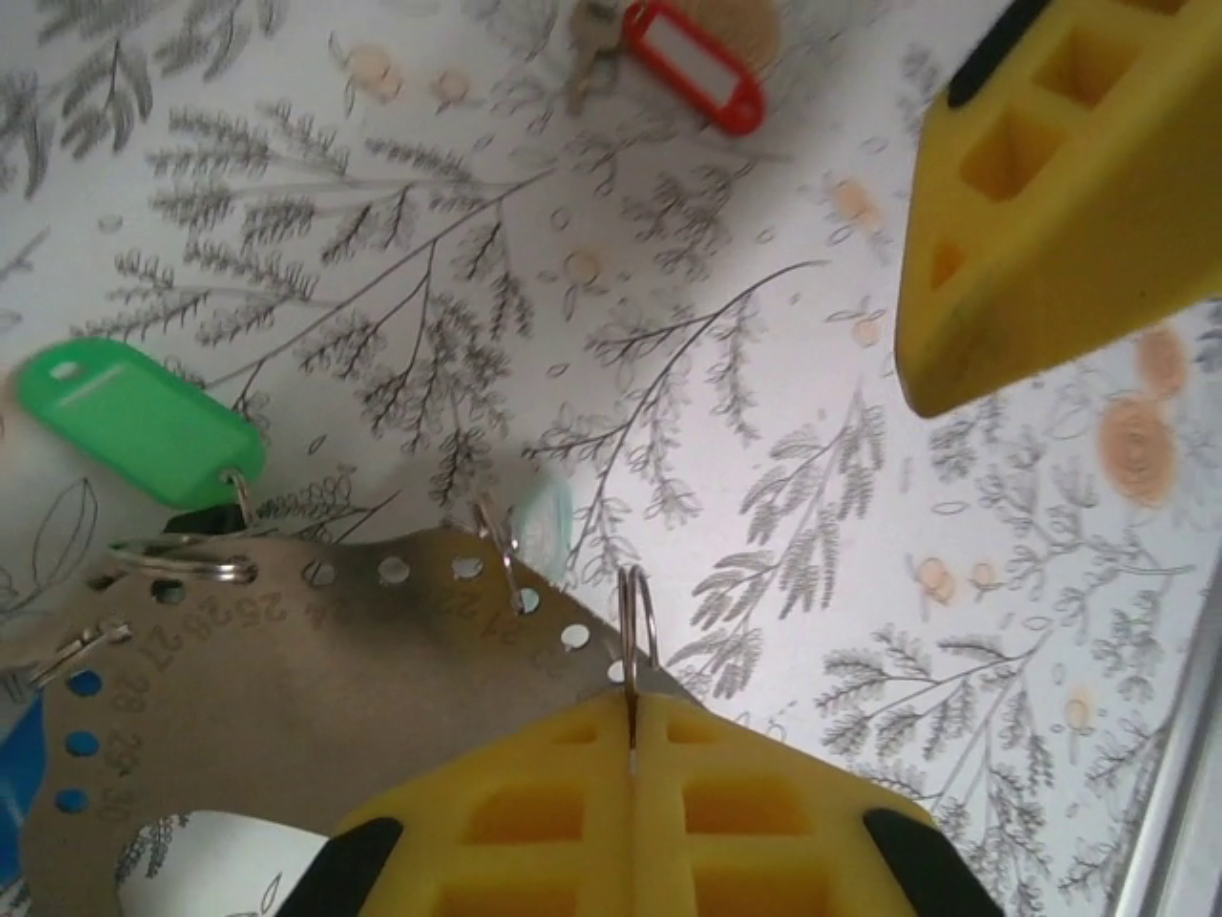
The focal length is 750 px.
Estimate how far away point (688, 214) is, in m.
0.205
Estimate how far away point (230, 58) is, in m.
0.166
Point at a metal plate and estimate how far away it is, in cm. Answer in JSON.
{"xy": [325, 661], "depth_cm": 11.3}
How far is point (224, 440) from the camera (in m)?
0.143
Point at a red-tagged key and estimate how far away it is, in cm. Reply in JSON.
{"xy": [692, 69], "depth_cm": 20.9}
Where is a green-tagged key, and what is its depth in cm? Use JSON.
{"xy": [138, 421], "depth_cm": 13.9}
